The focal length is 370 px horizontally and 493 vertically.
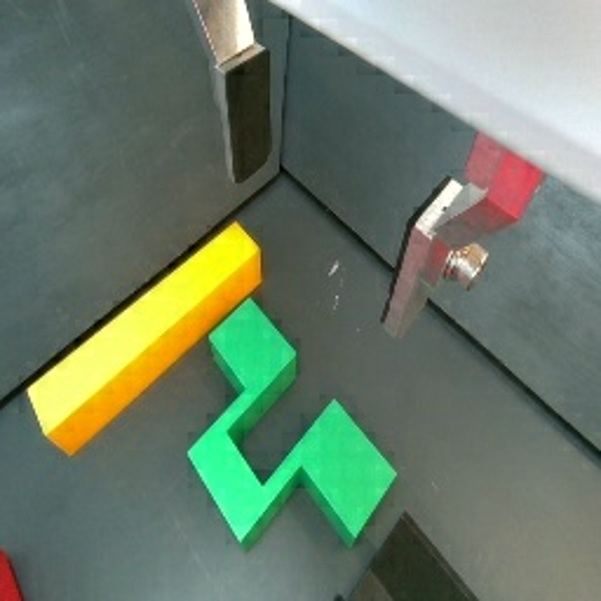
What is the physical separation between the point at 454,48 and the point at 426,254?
0.06m

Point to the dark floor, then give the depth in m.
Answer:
(461, 404), 0.309 m

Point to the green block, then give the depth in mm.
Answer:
[346, 473], 254 mm

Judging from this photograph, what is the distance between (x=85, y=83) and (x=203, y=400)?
0.718ft

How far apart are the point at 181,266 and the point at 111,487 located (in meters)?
0.14

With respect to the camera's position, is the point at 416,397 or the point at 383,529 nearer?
the point at 383,529

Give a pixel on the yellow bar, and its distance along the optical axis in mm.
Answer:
(146, 336), 296 mm

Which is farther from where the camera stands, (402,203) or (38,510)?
(402,203)

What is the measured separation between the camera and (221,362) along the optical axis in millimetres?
307

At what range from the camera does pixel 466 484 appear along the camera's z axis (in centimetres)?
27.9

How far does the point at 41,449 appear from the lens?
291 mm

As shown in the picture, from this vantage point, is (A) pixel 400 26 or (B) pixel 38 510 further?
(B) pixel 38 510

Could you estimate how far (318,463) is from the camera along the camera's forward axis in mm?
257

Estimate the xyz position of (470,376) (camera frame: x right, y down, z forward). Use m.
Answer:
(0.156, 0.049, 0.321)

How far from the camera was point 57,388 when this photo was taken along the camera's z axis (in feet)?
0.90

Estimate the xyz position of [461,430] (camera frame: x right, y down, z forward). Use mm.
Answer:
(137, 78, 299)

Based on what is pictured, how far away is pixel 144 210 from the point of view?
1.164 ft

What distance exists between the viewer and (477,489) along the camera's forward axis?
278mm

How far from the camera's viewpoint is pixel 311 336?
0.34 metres
